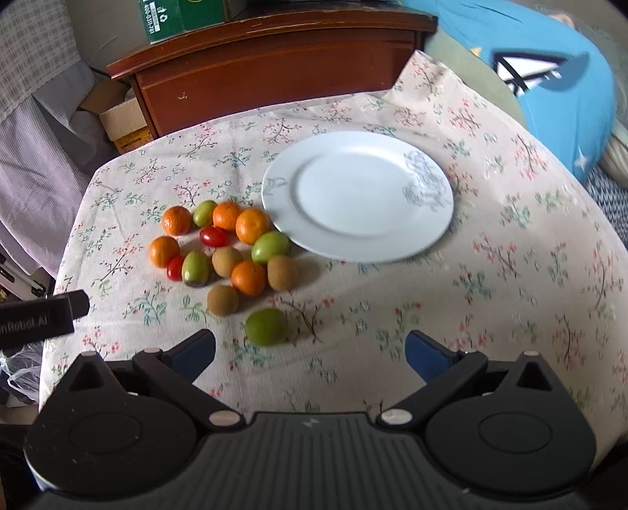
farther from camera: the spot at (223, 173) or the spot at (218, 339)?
the spot at (223, 173)
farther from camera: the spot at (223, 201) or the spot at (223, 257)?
the spot at (223, 201)
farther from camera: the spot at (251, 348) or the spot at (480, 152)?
the spot at (480, 152)
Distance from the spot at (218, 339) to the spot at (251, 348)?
3.0 cm
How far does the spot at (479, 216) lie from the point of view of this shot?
27.4 cm
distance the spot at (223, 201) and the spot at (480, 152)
32.7 cm
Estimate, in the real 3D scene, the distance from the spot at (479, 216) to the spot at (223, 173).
30.3 cm
